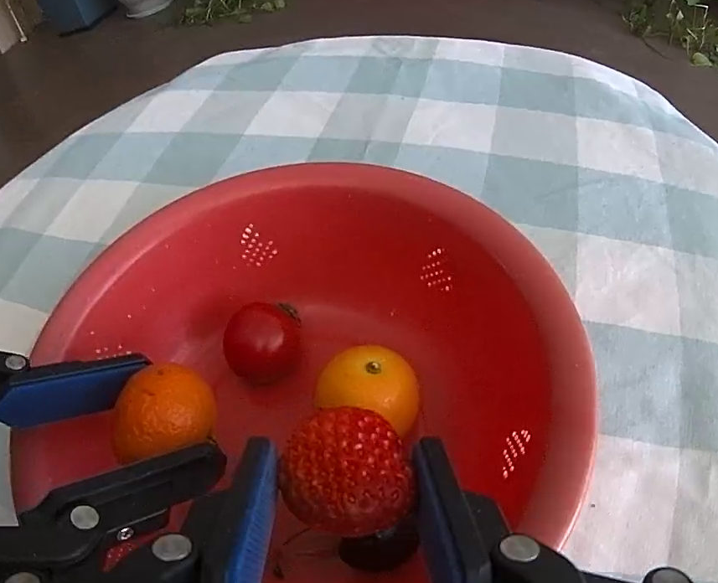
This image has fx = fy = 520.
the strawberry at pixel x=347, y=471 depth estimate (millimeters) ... 110
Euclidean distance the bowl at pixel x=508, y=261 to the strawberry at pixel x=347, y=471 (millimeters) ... 97
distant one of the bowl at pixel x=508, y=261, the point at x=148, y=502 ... bowl at pixel x=508, y=261
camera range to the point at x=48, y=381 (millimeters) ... 134
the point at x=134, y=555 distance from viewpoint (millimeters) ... 72
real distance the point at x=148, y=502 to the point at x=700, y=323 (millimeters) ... 237
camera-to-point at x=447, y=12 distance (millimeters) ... 1460
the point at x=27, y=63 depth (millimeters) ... 1926
